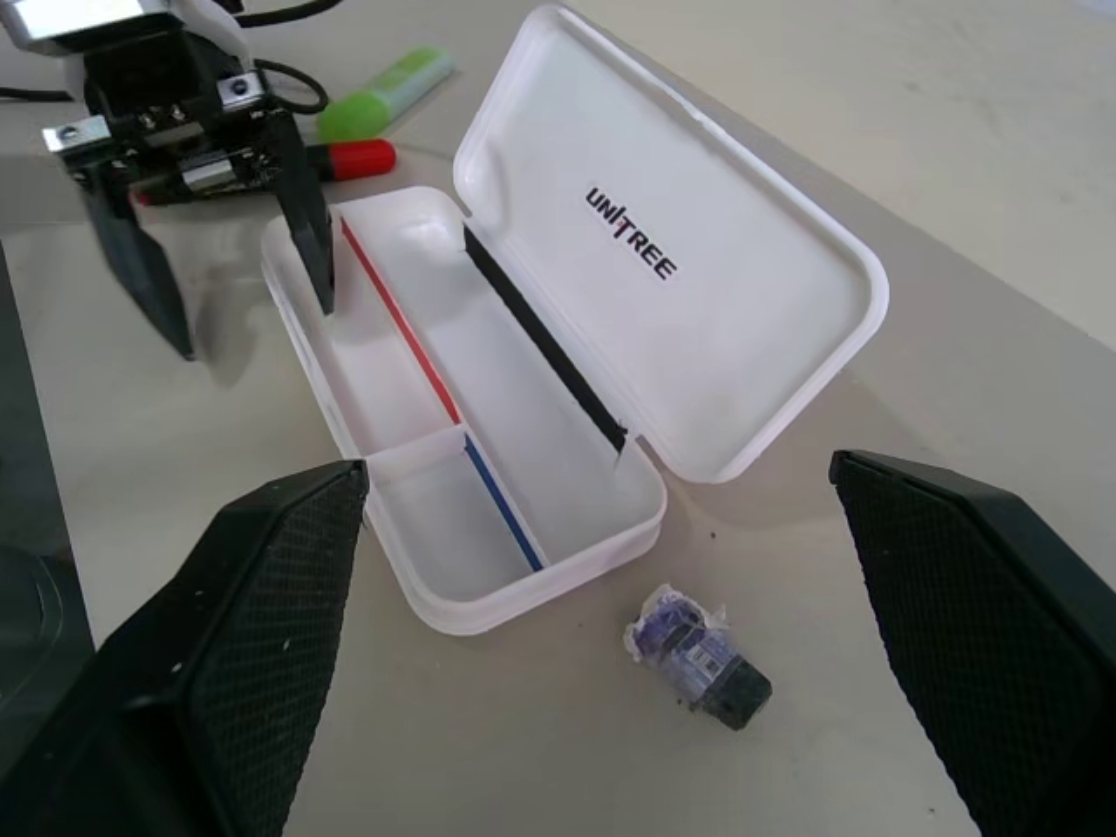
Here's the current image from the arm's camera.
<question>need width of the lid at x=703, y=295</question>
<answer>0.091 m</answer>
